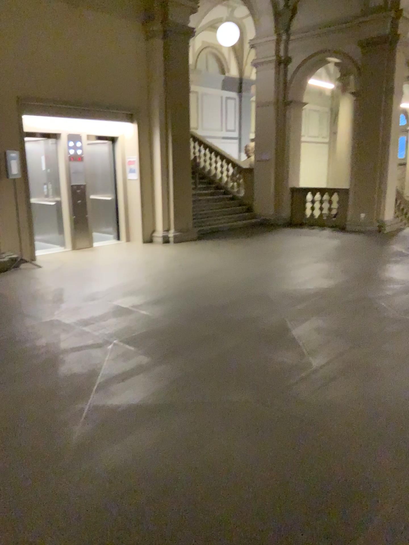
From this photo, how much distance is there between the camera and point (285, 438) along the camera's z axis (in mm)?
2645

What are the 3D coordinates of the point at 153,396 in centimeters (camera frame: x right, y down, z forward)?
(-35, 90, 316)

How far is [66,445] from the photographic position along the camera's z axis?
2592mm

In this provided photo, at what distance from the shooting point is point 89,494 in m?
2.20

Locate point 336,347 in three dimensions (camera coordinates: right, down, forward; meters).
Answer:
(1.16, 0.70, 3.96)

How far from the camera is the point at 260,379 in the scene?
3391 mm

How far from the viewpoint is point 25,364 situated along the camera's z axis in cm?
367

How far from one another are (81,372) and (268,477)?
1.77m

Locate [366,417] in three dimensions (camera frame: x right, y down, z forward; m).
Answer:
(1.02, 0.94, 2.85)

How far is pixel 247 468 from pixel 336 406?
889 millimetres

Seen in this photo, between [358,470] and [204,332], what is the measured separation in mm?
2205

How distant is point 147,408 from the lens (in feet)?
9.80

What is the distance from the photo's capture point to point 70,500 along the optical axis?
84.9 inches

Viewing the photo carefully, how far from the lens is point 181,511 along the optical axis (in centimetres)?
208

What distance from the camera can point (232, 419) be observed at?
113 inches

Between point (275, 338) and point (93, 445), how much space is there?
2062 millimetres
